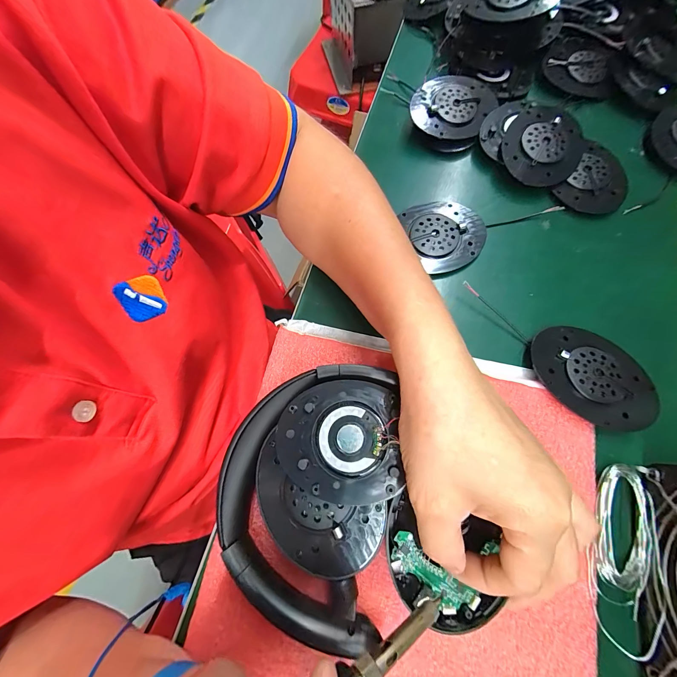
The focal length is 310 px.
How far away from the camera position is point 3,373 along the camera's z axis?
13.6 cm

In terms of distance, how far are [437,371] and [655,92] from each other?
1.276 feet

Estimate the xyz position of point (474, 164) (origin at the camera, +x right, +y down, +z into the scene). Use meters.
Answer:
(0.129, -0.165, 0.289)

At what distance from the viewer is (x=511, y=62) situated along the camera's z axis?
12.18 inches

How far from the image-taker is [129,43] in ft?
0.461

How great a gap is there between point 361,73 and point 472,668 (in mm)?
914

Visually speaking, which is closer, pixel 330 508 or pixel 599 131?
pixel 330 508

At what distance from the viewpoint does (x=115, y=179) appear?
0.155 metres

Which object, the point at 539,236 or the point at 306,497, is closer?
the point at 306,497

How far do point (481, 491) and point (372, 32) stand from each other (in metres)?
0.821

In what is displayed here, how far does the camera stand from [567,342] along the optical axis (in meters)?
0.229

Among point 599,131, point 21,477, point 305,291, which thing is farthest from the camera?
point 599,131

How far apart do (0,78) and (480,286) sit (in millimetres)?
284

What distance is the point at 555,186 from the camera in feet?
0.890

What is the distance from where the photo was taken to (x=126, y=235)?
0.166m

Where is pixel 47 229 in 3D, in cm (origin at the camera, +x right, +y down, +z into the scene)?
(-13.1, -4.9, 13.7)

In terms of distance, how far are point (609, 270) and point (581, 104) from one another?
0.610 feet

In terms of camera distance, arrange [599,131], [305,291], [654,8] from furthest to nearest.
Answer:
[654,8] > [599,131] > [305,291]

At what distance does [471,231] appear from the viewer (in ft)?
0.862

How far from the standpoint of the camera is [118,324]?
0.172 m

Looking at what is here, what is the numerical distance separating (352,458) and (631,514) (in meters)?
0.187

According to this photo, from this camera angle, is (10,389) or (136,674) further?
(136,674)

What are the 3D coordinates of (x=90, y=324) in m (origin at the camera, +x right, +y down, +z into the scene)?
(-0.130, -0.007, 0.160)
